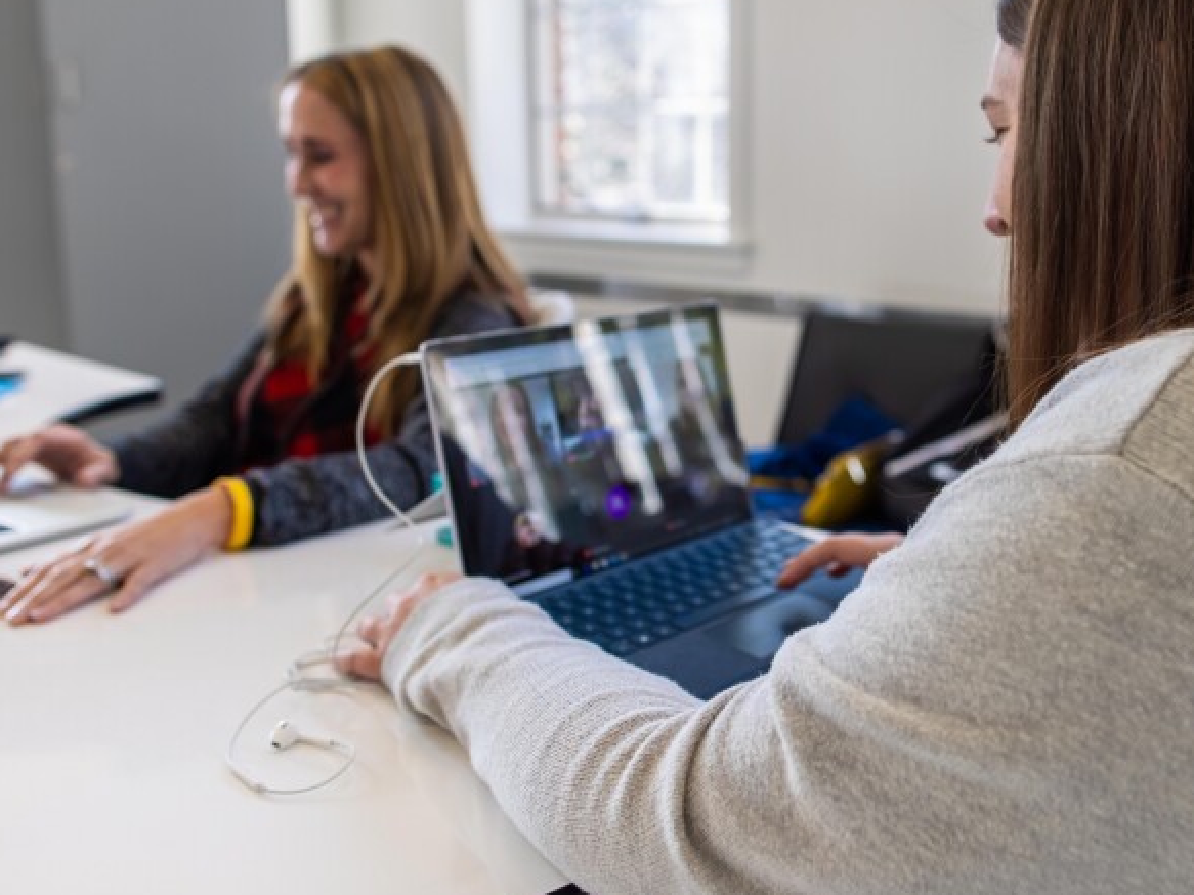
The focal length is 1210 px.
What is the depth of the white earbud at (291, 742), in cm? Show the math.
Edges: (224, 758), (354, 758)
Physical size: about 8.3 cm
Apparent size = 354 - 224 = 130 px
Depth = focal length * physical size / apparent size = 1210 * 8.3 / 130 = 77.3 cm
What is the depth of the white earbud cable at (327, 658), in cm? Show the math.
Edges: (422, 352), (251, 793)
Physical size: about 34.1 cm
Apparent size = sqrt((422 - 251)^2 + (793 - 352)^2) = 473 px
Depth = focal length * physical size / apparent size = 1210 * 34.1 / 473 = 87.2 cm
